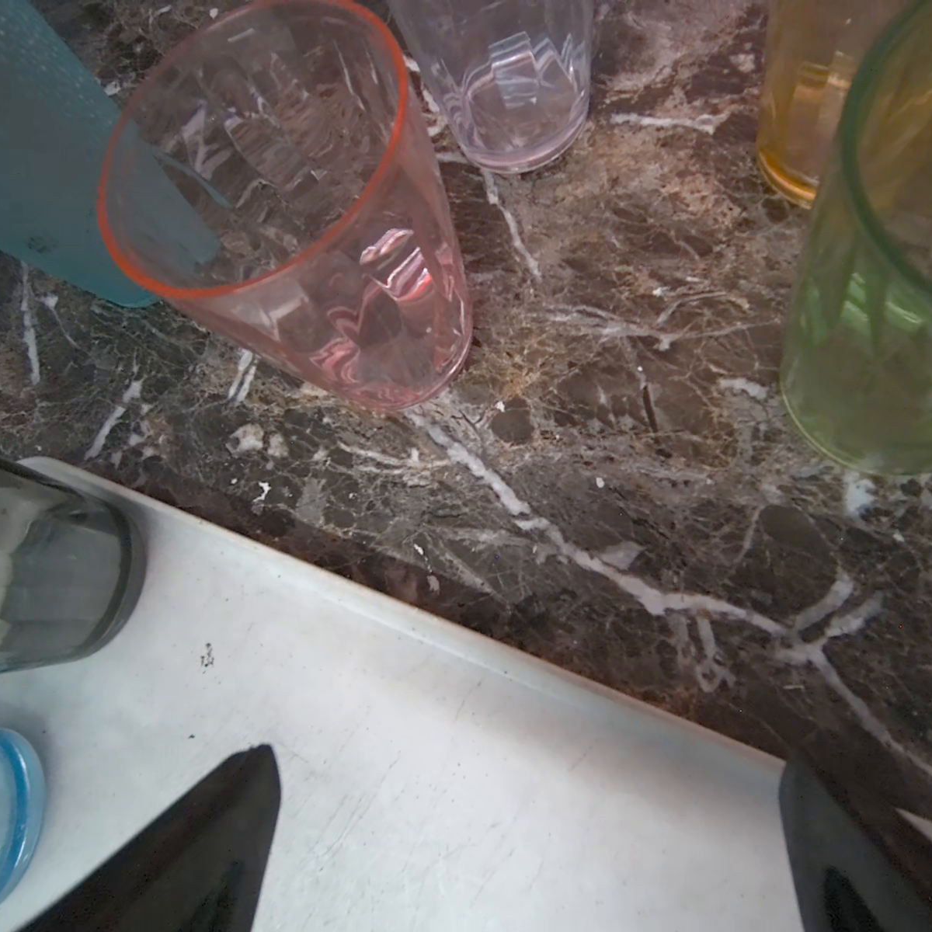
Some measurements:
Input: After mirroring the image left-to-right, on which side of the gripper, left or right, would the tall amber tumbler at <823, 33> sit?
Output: left
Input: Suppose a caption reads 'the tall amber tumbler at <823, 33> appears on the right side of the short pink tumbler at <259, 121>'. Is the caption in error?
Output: no
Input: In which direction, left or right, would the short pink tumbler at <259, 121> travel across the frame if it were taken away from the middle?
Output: left
